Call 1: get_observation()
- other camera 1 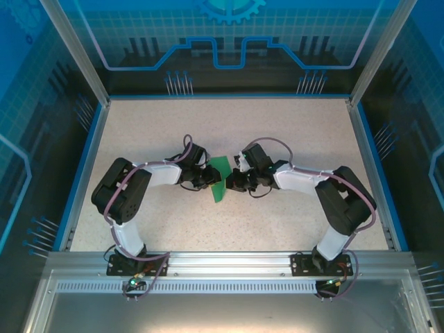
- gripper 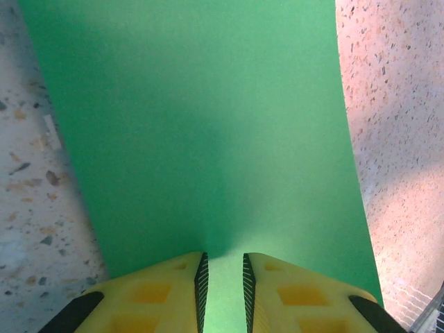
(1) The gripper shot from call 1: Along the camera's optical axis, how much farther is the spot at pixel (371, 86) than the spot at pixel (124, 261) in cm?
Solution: Approximately 6.0 centimetres.
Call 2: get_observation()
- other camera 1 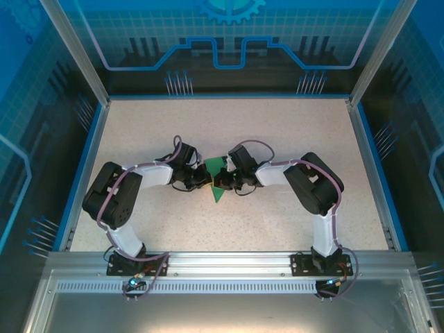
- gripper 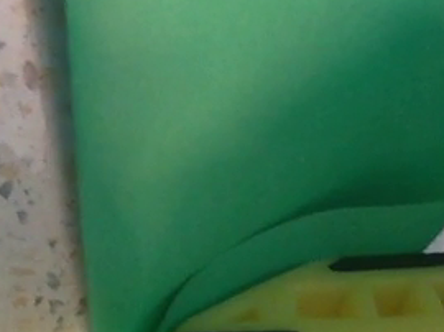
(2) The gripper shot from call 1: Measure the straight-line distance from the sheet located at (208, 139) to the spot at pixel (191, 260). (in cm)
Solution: approx 3.6 centimetres
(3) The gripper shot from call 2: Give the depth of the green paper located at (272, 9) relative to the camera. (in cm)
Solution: Its depth is about 10.0 centimetres.
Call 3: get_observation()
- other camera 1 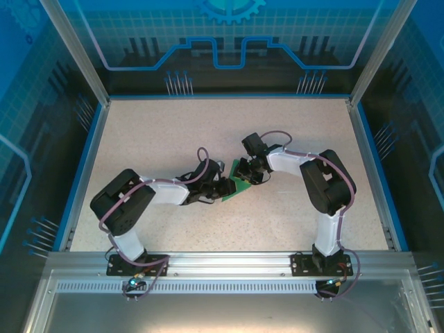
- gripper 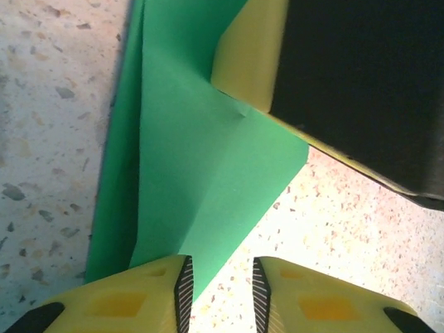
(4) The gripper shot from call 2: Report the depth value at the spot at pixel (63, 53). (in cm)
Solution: Close to 7.9 centimetres.
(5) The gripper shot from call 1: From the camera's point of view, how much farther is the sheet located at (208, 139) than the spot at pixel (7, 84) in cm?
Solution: by 3.1 centimetres
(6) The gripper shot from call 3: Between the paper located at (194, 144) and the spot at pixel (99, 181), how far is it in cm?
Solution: Just about 3.2 centimetres.
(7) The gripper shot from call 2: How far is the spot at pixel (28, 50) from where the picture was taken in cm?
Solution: Around 7.6 centimetres.
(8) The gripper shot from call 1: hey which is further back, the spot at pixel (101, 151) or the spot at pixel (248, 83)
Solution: The spot at pixel (248, 83) is more distant.
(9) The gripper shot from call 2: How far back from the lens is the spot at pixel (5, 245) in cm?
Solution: Maybe 8.3 centimetres.
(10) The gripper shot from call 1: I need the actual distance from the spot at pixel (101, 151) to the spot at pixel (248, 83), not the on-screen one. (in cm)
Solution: Estimated: 4.8 centimetres.
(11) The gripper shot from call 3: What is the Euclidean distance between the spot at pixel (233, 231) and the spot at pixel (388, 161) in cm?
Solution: ~7.5 centimetres
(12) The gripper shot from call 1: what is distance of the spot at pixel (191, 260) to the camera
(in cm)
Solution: Approximately 8.0 centimetres.
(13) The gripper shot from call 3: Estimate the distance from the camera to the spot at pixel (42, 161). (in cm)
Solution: The camera is 7.7 centimetres from the spot at pixel (42, 161).
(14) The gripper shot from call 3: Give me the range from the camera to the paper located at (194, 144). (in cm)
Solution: About 10.5 centimetres.
